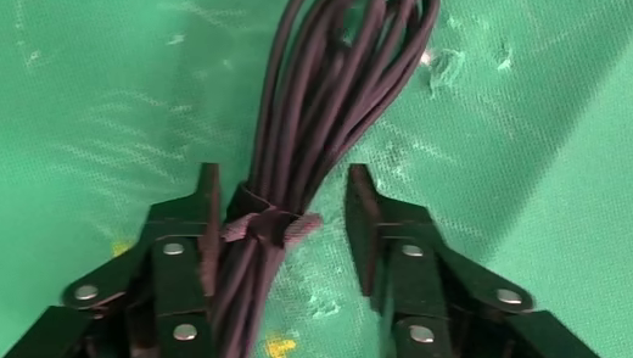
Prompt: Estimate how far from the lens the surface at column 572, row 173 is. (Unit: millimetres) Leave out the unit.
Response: 195

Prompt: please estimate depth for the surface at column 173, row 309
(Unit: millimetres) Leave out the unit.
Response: 97

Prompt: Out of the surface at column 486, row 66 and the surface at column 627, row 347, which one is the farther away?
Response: surface at column 627, row 347

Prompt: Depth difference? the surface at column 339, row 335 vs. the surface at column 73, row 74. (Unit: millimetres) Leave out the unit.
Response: 29

